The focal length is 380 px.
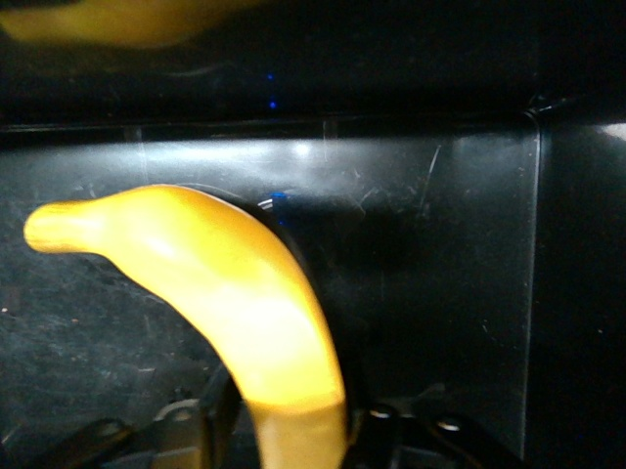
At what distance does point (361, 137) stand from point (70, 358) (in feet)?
0.477

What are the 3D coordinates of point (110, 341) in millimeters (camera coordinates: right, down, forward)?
(-83, 42, 152)

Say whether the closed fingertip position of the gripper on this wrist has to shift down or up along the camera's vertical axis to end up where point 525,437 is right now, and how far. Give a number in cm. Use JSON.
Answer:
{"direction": "down", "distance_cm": 2.7}

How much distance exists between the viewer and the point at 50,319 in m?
0.149

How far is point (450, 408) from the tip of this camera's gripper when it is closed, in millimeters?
70

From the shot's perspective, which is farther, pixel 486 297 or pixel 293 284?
pixel 486 297

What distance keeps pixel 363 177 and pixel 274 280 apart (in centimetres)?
6.1

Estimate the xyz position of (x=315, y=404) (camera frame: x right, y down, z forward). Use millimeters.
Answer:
(0, 48, 109)

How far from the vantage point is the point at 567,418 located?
147 mm

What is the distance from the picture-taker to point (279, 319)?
10.7 centimetres

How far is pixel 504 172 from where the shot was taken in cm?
15.0

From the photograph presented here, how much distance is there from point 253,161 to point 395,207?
5.7 cm

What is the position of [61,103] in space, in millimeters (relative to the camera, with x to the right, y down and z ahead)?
(-78, -42, 116)

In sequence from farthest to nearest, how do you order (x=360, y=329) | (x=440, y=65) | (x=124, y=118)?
1. (x=360, y=329)
2. (x=124, y=118)
3. (x=440, y=65)

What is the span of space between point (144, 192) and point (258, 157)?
0.154ft

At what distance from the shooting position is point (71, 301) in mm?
148

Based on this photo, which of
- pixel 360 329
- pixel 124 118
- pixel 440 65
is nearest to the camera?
pixel 440 65

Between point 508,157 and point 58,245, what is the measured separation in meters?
0.163

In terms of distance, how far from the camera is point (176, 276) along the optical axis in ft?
0.337

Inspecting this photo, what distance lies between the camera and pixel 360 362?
158 millimetres

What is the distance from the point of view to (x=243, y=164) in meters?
0.142

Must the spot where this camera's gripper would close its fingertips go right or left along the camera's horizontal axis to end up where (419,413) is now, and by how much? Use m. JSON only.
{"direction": "right", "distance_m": 0.055}

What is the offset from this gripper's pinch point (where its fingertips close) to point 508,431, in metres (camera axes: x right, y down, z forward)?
(0.097, 0.025, 0.005)

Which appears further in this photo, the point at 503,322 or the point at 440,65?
the point at 503,322

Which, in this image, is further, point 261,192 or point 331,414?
point 261,192

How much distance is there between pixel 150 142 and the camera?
138 millimetres

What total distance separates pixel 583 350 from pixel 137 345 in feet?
0.560
